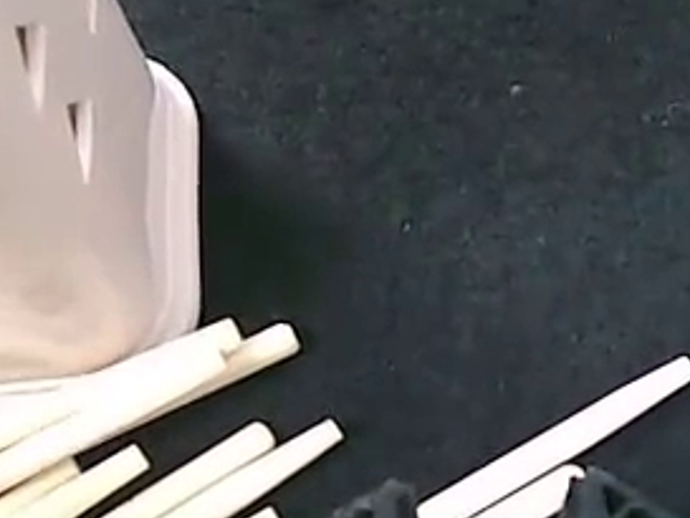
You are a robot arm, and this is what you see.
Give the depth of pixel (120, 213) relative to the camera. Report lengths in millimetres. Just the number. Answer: 180
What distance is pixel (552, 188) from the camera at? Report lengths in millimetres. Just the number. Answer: 203
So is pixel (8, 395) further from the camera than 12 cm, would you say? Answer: Yep.
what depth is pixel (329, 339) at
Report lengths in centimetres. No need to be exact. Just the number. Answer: 20
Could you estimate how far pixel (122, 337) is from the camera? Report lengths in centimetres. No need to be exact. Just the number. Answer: 19
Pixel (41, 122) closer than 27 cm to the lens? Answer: Yep.
